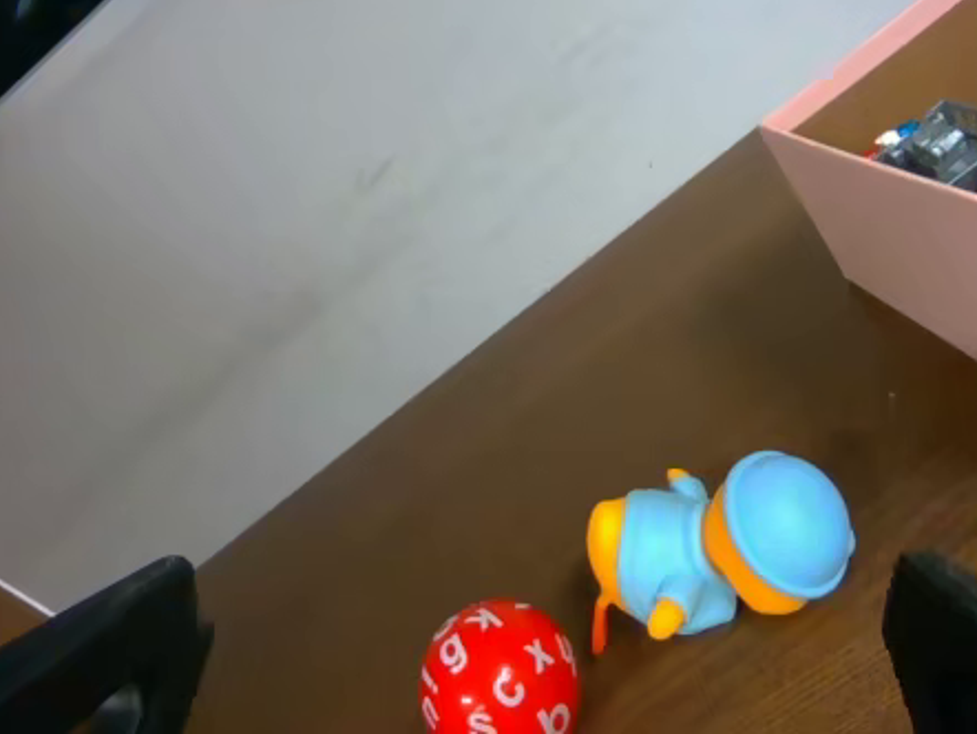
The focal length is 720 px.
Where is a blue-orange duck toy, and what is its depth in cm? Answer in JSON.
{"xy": [690, 549], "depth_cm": 27.7}
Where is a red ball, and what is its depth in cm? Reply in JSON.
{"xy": [498, 686], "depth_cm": 26.1}
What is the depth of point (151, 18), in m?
0.51
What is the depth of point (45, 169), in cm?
53.7
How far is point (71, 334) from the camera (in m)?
0.59
